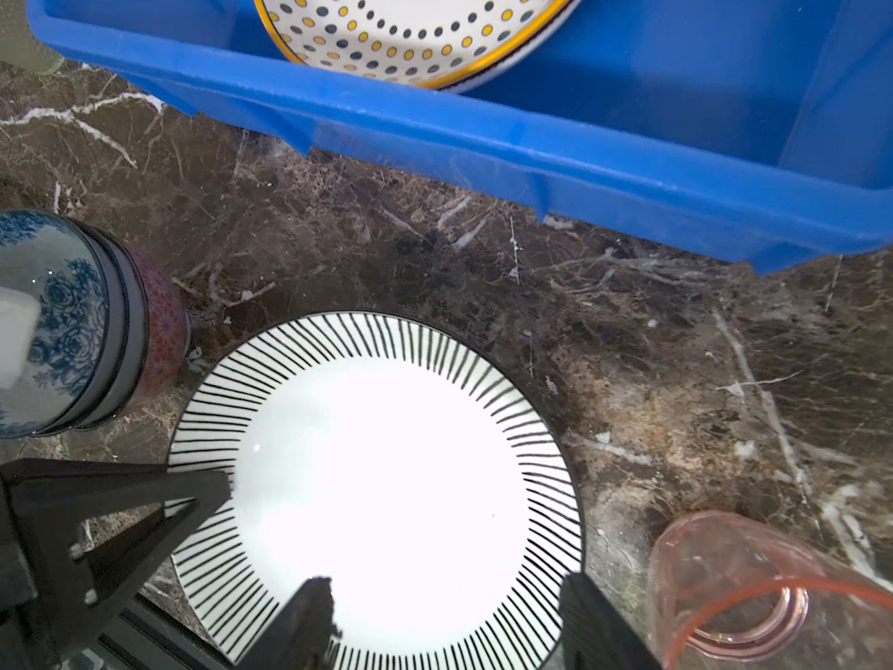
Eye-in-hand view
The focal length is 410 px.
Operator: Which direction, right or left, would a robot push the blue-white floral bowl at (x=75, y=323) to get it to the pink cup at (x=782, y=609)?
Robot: right
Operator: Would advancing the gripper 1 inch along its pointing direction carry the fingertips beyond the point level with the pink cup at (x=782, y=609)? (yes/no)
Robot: no
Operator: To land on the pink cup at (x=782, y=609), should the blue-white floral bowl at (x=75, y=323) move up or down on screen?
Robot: down
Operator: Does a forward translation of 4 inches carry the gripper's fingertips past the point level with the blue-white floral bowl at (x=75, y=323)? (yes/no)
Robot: no
